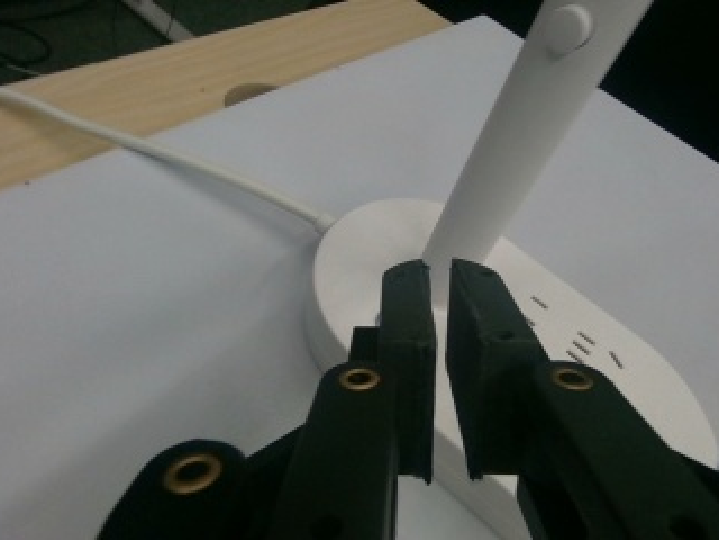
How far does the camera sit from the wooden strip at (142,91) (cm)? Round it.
~32 centimeters.
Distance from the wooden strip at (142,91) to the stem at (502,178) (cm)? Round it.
~26 centimeters.
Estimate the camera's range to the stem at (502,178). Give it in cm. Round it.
~14 centimeters.
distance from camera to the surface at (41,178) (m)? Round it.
~0.23 meters.
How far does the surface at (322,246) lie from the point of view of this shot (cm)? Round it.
~20 centimeters.
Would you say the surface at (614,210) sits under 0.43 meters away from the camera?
Yes.
